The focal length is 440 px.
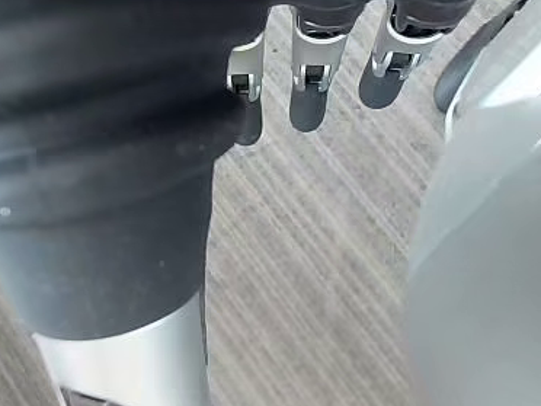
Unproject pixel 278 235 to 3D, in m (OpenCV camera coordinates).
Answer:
(0.011, 0.047, 0.631)

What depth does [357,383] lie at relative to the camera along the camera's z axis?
627mm

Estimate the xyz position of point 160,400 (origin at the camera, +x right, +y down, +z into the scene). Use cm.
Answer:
(-1.8, 3.3, 6.9)

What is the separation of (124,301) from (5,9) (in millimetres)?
39

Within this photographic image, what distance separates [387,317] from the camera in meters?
0.607

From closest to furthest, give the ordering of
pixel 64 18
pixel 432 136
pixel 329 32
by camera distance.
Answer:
pixel 64 18 → pixel 329 32 → pixel 432 136

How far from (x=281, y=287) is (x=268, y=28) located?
354 mm

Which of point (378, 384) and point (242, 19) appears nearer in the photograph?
point (242, 19)

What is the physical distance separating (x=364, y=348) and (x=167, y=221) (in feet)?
2.003

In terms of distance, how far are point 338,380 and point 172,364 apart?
0.618 metres

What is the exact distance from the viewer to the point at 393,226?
1.958ft

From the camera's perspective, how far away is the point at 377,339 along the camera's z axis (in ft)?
2.017

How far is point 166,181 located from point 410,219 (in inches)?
22.35

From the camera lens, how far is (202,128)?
0.200ft

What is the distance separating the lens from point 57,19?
4.7cm

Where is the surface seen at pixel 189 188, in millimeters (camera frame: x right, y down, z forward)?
(-12, -2, 64)

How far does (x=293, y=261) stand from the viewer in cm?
62.9

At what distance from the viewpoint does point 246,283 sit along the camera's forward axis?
645 millimetres

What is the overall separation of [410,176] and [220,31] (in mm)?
559

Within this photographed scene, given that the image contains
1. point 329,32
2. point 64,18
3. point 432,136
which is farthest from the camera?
point 432,136

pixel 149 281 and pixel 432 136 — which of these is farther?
pixel 432 136

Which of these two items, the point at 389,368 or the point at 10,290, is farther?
the point at 389,368

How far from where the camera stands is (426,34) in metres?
0.156
